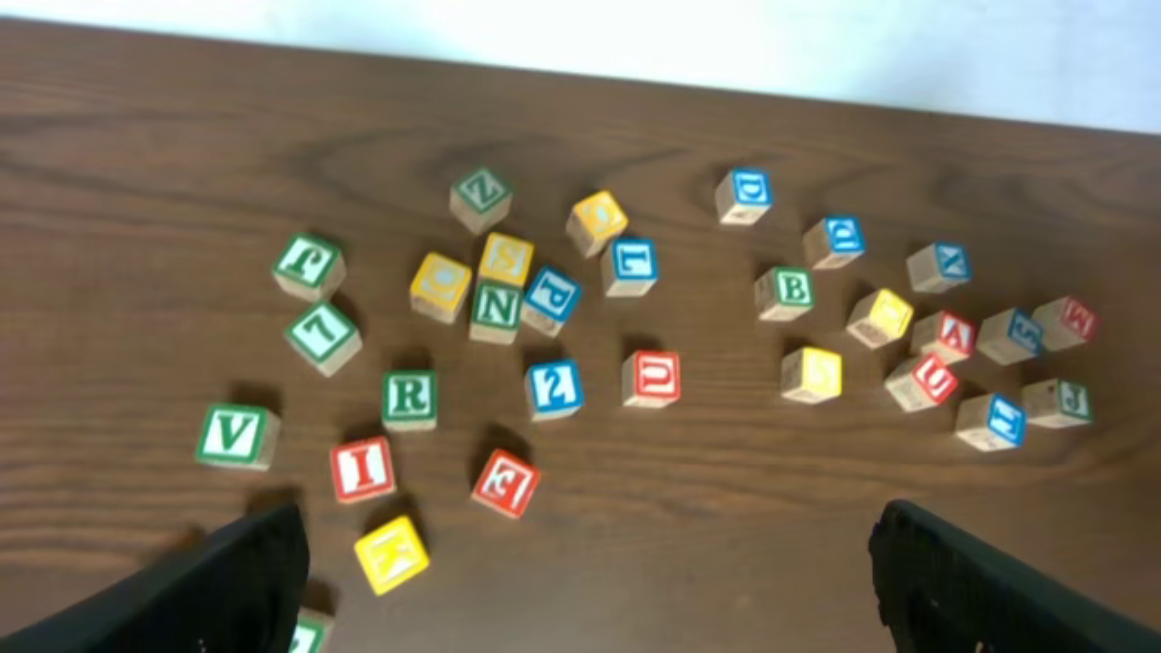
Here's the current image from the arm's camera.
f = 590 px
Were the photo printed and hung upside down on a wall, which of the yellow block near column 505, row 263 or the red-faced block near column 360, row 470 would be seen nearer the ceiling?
the red-faced block
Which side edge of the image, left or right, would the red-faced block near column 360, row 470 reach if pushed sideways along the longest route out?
right
